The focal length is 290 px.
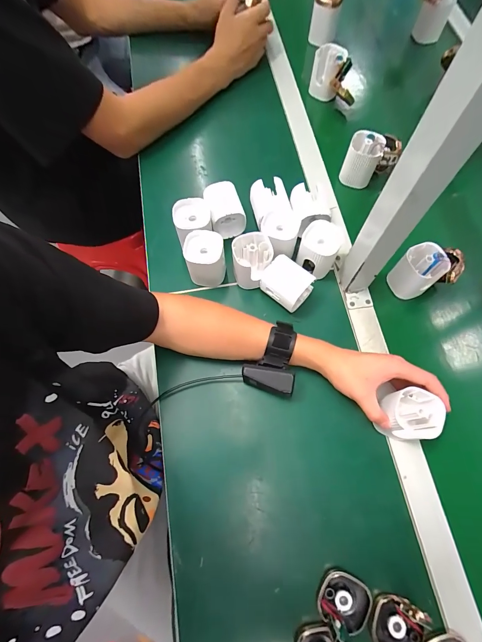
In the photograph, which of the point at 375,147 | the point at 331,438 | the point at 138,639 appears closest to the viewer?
the point at 331,438

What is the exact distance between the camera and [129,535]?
0.848ft

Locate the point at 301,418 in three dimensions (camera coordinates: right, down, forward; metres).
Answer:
(0.081, 0.133, 0.377)

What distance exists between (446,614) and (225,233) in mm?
590

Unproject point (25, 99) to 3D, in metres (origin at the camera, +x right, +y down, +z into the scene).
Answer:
(-0.337, -0.339, 0.501)

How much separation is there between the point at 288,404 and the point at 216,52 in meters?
0.709

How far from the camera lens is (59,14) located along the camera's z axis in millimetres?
792

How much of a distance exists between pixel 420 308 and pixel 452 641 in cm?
43.0

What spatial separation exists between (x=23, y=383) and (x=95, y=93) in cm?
48.3

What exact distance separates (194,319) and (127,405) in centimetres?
23.4

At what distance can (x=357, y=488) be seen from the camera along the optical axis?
1.104ft

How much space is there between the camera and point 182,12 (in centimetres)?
70.6

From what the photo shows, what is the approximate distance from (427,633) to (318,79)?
2.916 ft

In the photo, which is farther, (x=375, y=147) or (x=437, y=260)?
(x=375, y=147)

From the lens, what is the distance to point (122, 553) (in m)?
0.244

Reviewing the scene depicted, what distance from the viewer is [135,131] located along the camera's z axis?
1.870 feet

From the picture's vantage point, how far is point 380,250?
0.379 meters

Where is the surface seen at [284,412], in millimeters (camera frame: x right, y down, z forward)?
(60, 127, 383)

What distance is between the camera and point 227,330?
37.7cm

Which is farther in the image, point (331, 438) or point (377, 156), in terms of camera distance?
point (377, 156)

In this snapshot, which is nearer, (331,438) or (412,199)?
(412,199)

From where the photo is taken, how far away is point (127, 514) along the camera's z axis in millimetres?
269

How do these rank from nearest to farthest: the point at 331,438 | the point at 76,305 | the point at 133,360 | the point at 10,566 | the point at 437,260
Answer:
the point at 10,566 < the point at 76,305 < the point at 331,438 < the point at 437,260 < the point at 133,360
